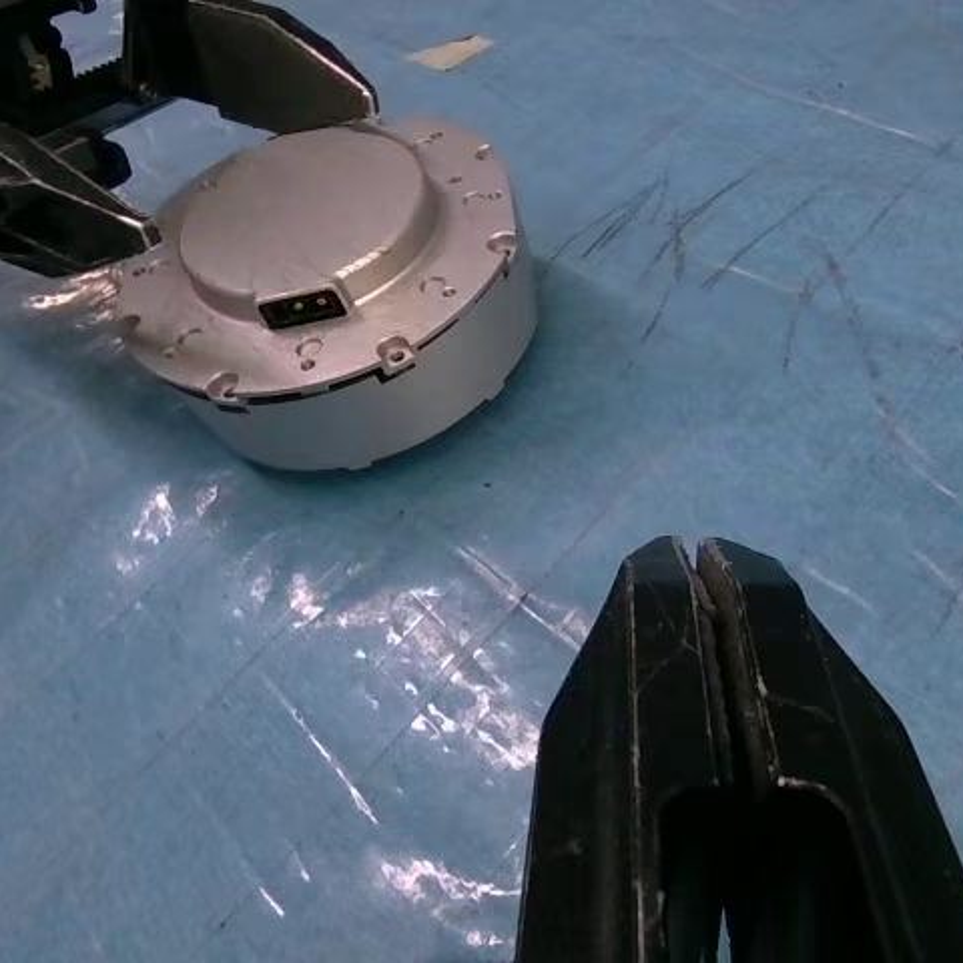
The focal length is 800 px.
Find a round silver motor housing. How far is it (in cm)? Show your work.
Position in the image: (332, 301)
Opposite edges: (153, 371), (518, 219)
Size in pixels = sqrt((518 - 153)**2 + (371 - 219)**2) = 395 px
Physical size ~ 8.3 cm
Distance from the camera = focal length * physical size / size in pixels = 800 * 8.3 / 395 = 16.8 cm
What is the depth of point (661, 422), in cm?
18.3
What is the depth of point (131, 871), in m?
0.147
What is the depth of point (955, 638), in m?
0.143
